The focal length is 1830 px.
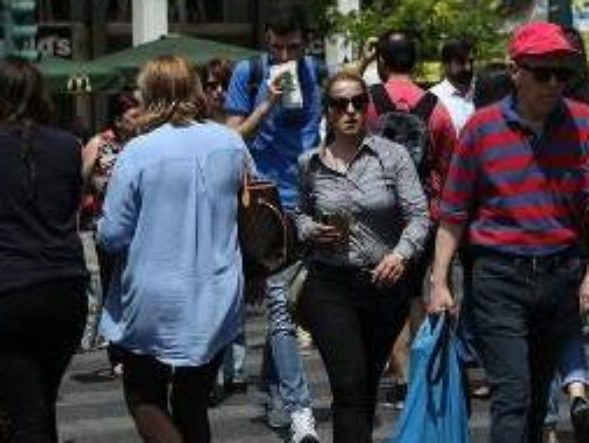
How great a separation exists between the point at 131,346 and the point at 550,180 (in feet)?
5.15

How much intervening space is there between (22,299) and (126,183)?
0.58 m

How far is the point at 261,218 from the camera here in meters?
6.91

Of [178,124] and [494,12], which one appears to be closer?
[178,124]

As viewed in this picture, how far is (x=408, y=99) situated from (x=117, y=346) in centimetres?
302

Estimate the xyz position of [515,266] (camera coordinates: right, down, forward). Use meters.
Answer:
(0.75, 0.15, 6.17)

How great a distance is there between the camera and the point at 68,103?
33916 millimetres

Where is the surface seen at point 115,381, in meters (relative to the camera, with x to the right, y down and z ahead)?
(-1.06, 0.95, 11.02)

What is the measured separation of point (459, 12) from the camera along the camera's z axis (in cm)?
1873

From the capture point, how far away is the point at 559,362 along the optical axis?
6549mm

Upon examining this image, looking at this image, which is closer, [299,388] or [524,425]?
[524,425]

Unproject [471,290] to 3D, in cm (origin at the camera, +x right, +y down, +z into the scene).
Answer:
(61, 24, 626)

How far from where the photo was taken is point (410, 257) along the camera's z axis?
22.5 ft

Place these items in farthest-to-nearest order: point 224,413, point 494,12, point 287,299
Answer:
point 494,12 → point 224,413 → point 287,299

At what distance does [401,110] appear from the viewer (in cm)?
895

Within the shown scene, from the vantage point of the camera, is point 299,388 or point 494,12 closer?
point 299,388

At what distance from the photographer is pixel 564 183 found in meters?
6.22

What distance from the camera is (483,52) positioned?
18891 millimetres

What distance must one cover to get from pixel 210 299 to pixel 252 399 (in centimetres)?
354

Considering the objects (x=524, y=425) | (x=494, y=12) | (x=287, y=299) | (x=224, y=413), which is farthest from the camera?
(x=494, y=12)

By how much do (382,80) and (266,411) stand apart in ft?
5.99

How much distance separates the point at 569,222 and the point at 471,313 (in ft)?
1.51

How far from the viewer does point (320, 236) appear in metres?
6.98
